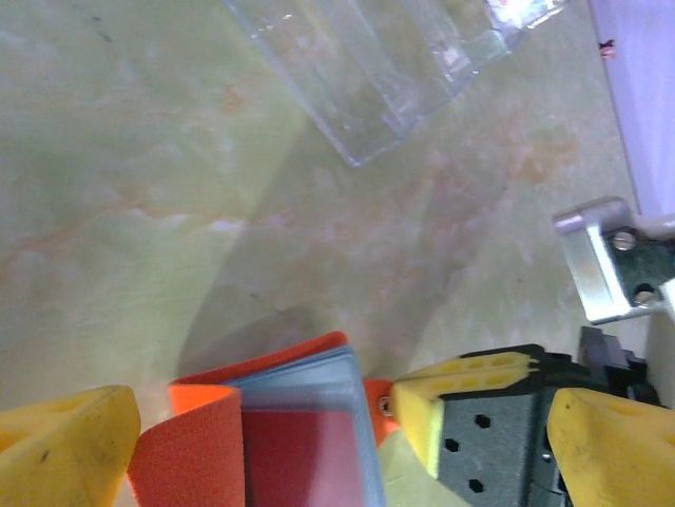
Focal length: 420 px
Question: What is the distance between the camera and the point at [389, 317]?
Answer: 22.0 cm

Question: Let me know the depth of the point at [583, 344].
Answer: 18.4 cm

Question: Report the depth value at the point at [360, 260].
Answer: 21.4 cm

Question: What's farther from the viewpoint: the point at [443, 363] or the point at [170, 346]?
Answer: the point at [443, 363]

